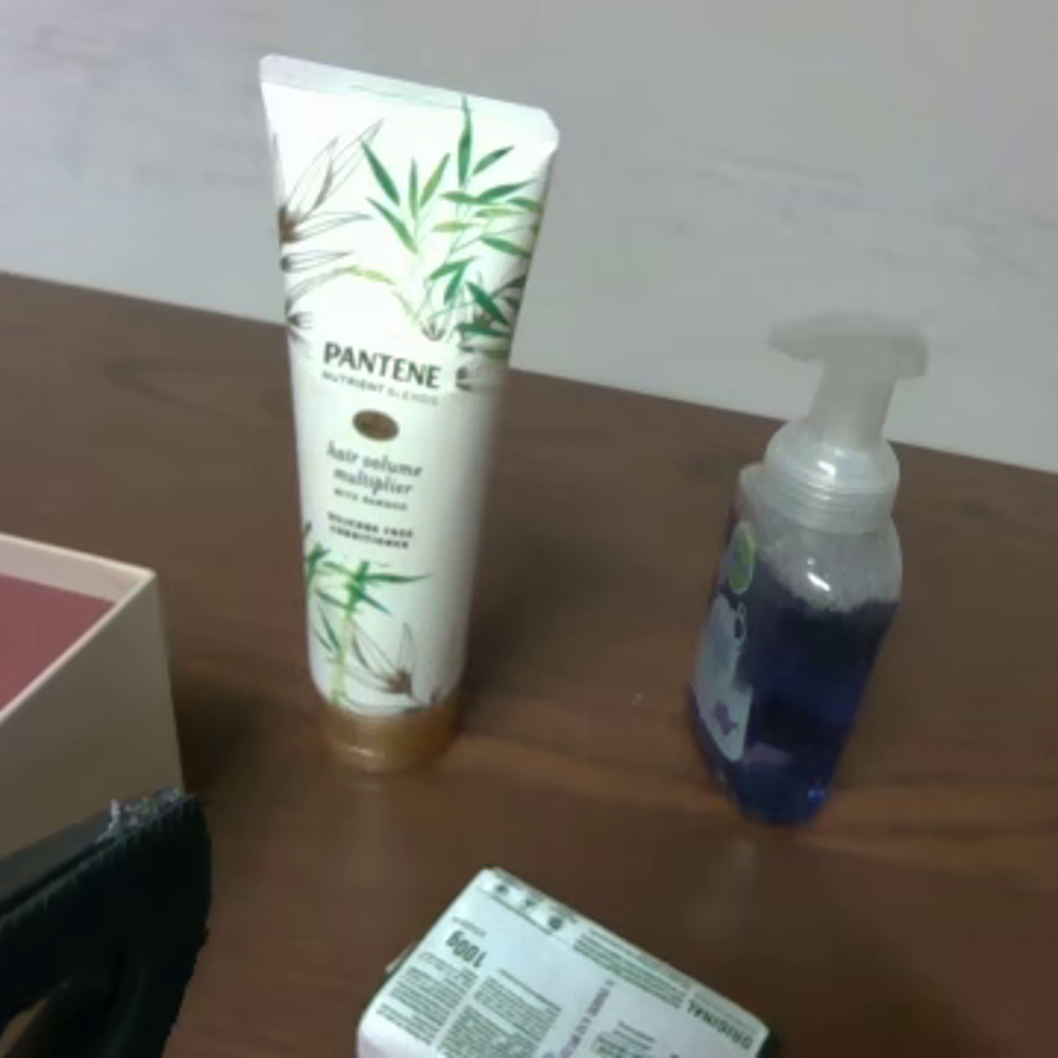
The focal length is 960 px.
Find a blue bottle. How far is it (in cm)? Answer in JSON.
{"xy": [806, 589], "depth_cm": 28.5}
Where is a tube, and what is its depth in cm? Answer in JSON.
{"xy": [409, 163], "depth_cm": 23.7}
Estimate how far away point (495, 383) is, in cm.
26.7
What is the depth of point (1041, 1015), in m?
0.28
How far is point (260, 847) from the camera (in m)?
0.29
